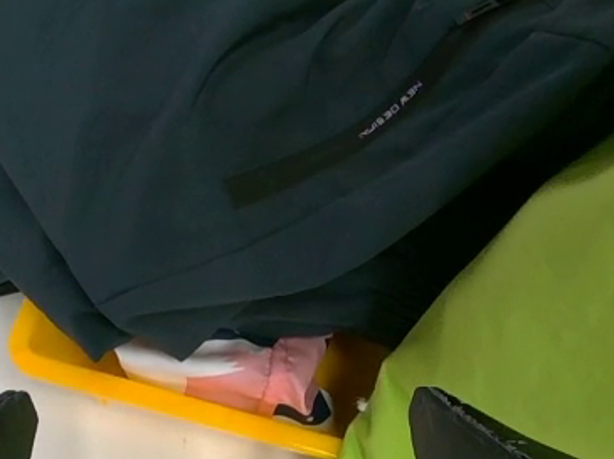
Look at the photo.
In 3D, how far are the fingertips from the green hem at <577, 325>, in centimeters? Something like 12.2 centimeters.
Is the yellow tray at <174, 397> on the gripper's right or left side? For the yellow tray at <174, 397>, it's left.
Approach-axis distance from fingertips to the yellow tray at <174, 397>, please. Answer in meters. Still 0.110 meters.
